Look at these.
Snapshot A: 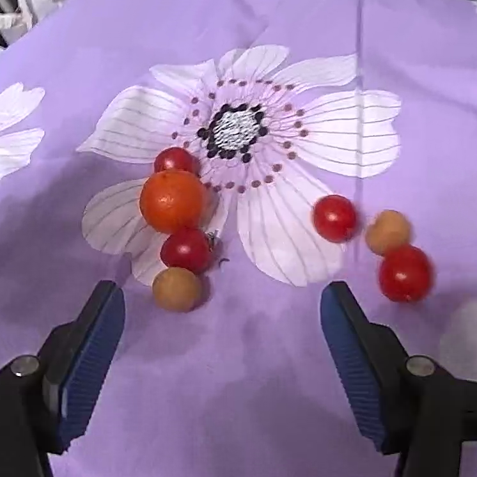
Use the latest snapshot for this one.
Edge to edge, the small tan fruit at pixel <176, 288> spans 1.1 inches.
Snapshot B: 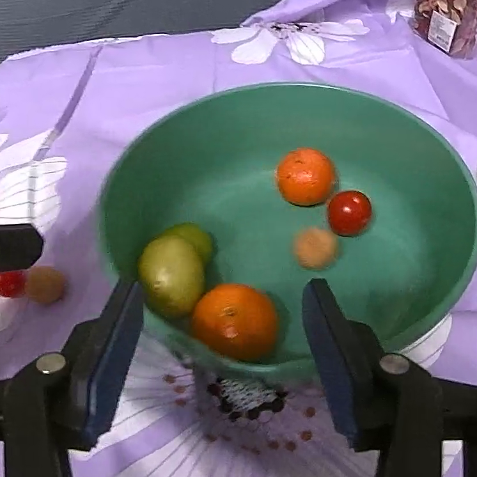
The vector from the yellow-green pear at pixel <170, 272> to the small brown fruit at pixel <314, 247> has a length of 3.5 inches.
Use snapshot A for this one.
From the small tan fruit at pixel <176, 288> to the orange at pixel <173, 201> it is 2.1 inches.
